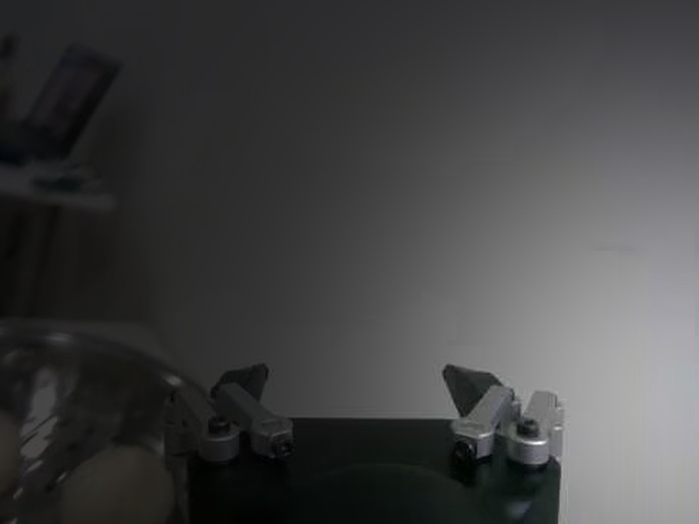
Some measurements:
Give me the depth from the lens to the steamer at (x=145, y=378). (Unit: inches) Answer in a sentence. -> The image puts the steamer at (x=145, y=378) at a depth of 16.2 inches.
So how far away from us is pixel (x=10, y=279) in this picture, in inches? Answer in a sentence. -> In this image, the depth of pixel (x=10, y=279) is roughly 60.9 inches.
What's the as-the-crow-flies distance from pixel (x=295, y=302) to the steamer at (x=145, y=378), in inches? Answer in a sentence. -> The segment joining pixel (x=295, y=302) and the steamer at (x=145, y=378) has a length of 10.9 inches.
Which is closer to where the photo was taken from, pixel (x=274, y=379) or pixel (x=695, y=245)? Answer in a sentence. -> Pixel (x=274, y=379) and pixel (x=695, y=245) differ in depth, and the closer of them is pixel (x=695, y=245).
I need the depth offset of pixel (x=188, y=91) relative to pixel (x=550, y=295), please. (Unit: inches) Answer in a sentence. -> Pixel (x=188, y=91) is farther from the camera than pixel (x=550, y=295) by 21.3 inches.
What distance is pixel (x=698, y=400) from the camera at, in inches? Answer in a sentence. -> Pixel (x=698, y=400) has a depth from the camera of 13.3 inches.
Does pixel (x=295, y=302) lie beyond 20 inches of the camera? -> yep
